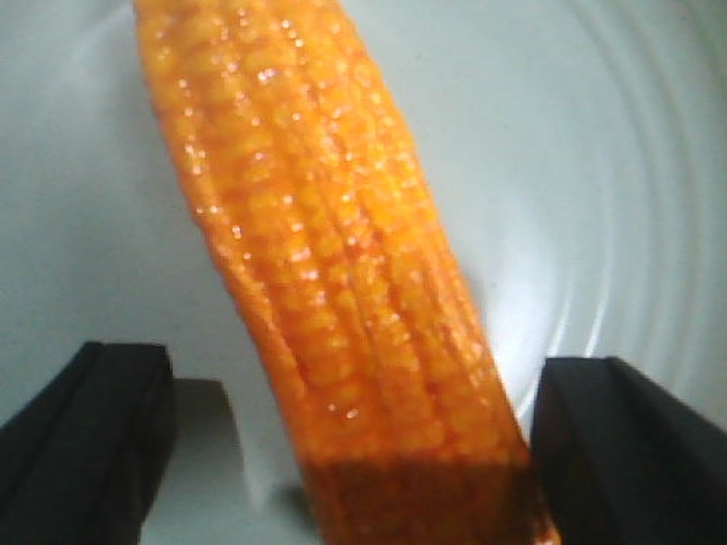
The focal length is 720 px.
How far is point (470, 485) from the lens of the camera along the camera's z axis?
115 mm

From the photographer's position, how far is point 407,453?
0.114m

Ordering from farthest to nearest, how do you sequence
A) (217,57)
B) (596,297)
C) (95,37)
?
(596,297) → (95,37) → (217,57)

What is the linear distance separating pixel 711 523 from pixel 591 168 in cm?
9.3

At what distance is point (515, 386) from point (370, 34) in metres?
0.081

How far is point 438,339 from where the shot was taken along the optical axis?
0.114 metres

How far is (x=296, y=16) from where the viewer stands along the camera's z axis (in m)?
0.113

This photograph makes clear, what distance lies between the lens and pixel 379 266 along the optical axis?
0.368 feet

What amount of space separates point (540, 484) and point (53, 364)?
9.4 cm

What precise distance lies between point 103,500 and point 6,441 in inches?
0.61

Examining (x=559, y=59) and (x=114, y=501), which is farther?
(x=559, y=59)

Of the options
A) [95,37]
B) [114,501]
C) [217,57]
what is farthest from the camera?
[95,37]

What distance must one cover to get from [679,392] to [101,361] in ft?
0.381

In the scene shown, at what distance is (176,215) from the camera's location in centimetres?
14.4

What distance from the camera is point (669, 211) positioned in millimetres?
154

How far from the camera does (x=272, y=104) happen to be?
11.3cm

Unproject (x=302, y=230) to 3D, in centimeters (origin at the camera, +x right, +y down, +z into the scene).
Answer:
(-1.0, -0.7, 11.2)

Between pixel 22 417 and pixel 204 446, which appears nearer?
pixel 22 417

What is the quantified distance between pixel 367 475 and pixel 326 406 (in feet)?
0.042

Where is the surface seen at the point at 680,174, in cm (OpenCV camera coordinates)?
(6.7, -2.1, 15.1)

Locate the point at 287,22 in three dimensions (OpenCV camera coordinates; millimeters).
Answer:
(-12, -40, 113)

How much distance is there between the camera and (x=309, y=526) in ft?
0.503

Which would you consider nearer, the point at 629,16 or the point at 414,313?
the point at 414,313
